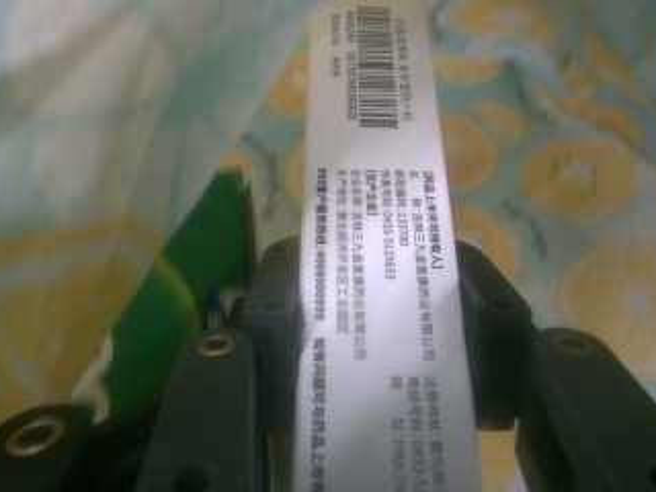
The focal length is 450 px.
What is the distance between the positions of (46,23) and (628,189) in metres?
0.31

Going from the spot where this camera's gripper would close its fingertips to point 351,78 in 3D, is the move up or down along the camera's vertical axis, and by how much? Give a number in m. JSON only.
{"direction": "up", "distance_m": 0.041}

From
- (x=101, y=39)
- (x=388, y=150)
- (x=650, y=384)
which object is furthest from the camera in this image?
(x=101, y=39)

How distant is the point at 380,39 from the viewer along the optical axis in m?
0.10

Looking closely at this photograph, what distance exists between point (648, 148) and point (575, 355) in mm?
201

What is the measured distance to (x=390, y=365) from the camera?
6.5 cm

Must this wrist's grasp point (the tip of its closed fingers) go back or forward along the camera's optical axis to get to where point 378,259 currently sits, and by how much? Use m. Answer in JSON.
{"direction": "back", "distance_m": 0.041}

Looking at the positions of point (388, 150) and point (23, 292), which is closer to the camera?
point (388, 150)

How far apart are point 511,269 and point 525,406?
126 mm

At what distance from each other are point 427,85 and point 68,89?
201 millimetres

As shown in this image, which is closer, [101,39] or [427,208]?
[427,208]

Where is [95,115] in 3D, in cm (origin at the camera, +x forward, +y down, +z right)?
(21.1, -6.2, -11.1)

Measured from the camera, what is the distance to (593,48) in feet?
0.82

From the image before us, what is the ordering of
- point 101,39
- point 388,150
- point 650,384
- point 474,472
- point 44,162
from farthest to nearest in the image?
1. point 101,39
2. point 44,162
3. point 650,384
4. point 388,150
5. point 474,472

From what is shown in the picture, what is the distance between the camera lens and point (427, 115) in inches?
3.36

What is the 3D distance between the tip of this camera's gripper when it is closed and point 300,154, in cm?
10.7

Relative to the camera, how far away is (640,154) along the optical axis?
214 mm

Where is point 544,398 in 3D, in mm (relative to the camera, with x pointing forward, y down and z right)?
(61, 21, 30)

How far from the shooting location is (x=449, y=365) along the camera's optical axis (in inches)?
2.59

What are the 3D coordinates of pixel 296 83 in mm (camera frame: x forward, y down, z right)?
(229, -84, -16)

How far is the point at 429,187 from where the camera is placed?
0.259ft

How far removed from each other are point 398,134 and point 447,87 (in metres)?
0.17

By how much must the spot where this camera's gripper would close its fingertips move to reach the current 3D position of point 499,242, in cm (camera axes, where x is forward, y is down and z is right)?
(7.8, -0.9, 6.5)

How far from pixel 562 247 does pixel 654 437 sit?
0.516 feet

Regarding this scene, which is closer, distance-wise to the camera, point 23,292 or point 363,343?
point 363,343

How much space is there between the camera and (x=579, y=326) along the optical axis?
0.576 ft

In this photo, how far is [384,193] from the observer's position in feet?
0.26
